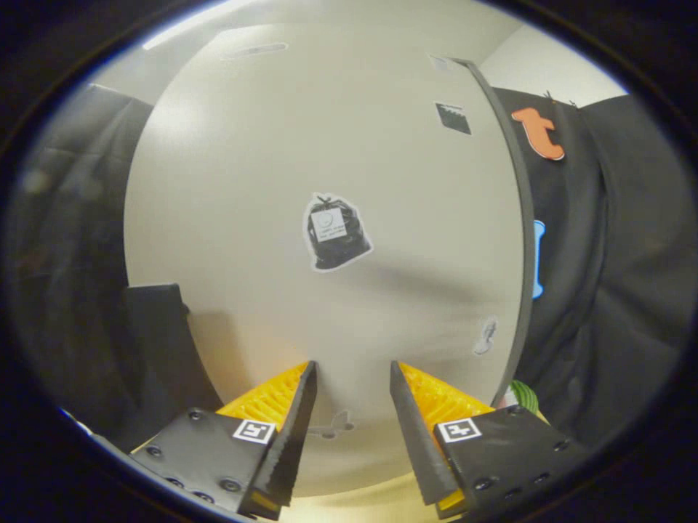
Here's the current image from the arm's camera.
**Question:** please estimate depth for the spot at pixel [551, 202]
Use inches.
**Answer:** About 22.6 in.

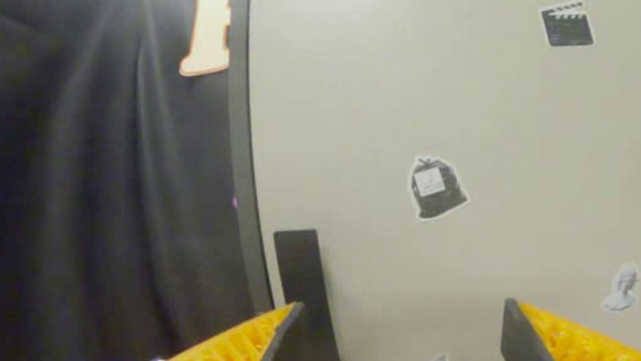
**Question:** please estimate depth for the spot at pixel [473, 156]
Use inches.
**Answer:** About 10.6 in.

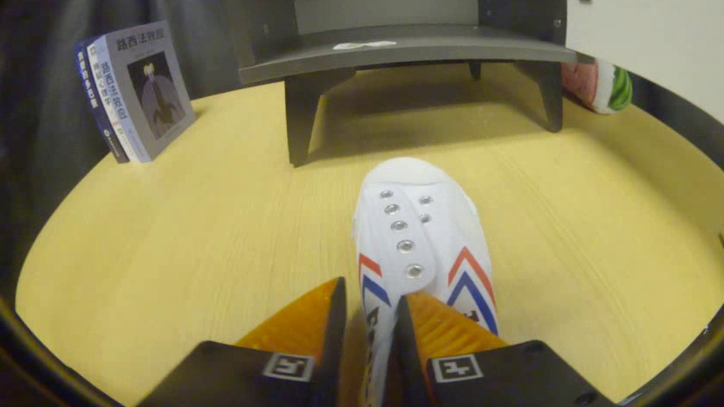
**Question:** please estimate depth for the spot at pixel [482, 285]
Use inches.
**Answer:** About 5.3 in.

